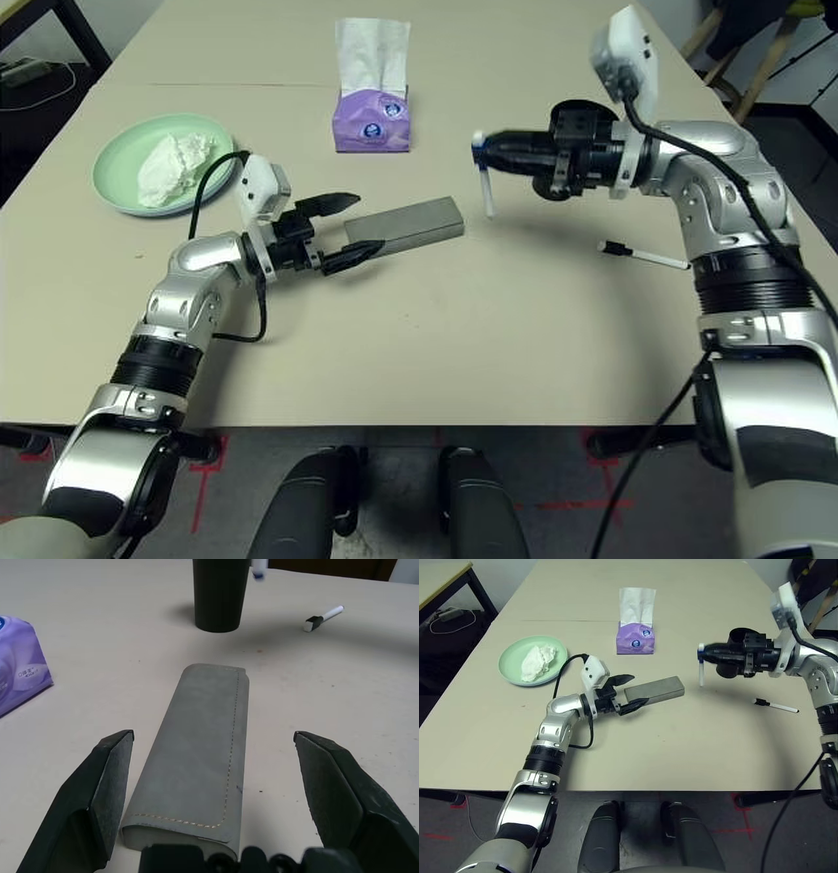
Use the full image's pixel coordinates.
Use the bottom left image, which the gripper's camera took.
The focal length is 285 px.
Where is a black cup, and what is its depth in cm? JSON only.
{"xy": [220, 579], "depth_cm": 32.1}
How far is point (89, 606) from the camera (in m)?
0.444
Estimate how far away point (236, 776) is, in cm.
15.7
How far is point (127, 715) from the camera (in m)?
0.235
